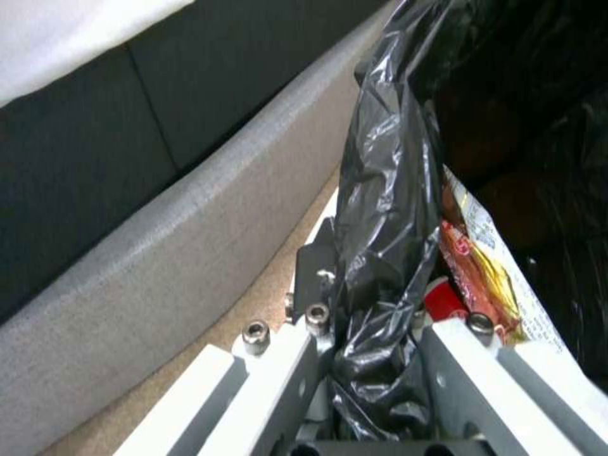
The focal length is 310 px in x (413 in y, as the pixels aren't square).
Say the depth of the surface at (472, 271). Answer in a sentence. The camera is 6.6 inches from the surface at (472, 271).
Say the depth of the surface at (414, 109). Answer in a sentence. The camera is 3.8 inches from the surface at (414, 109).
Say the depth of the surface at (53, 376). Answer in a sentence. The camera is 13.6 inches from the surface at (53, 376).
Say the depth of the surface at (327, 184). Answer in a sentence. The camera is 23.9 inches from the surface at (327, 184).
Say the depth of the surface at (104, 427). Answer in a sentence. The camera is 16.3 inches from the surface at (104, 427).
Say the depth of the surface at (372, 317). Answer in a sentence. The camera is 3.6 inches from the surface at (372, 317).
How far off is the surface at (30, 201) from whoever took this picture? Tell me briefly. Depth: 10.5 inches.
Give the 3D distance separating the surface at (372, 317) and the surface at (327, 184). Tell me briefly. Roughly 20.6 inches.
